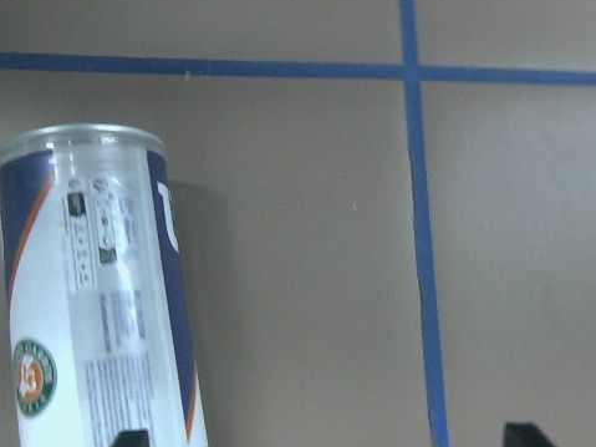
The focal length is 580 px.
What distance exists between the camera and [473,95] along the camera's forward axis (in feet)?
1.173

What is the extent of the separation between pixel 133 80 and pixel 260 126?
75 millimetres

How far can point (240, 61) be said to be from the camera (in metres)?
0.335

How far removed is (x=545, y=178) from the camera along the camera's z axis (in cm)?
35.4

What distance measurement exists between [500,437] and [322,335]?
0.112 meters

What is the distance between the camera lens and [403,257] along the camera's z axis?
1.072 ft

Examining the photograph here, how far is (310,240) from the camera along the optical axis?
1.047 feet

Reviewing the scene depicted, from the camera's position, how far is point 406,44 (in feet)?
1.170

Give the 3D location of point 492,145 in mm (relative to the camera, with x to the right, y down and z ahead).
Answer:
(117, -47, 352)

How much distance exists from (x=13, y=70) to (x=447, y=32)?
0.839ft

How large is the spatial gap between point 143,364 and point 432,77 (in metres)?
0.239

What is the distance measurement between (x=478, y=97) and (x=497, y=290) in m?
0.118

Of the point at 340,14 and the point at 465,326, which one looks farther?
the point at 340,14

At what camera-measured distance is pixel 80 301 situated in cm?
22.2

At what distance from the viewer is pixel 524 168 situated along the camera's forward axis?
353 millimetres

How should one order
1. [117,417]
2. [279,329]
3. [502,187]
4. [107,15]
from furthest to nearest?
[502,187] → [107,15] → [279,329] → [117,417]

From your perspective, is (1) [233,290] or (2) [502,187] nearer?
(1) [233,290]

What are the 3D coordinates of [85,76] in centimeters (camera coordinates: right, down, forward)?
(-11.7, -8.1, 31.7)

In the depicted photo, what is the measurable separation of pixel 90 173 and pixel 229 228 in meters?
0.094

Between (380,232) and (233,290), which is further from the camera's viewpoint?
(380,232)

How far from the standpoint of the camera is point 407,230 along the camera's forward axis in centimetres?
33.1

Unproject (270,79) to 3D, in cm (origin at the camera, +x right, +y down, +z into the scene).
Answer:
(-1.6, -8.4, 33.6)

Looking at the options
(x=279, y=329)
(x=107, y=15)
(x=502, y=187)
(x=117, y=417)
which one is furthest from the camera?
(x=502, y=187)
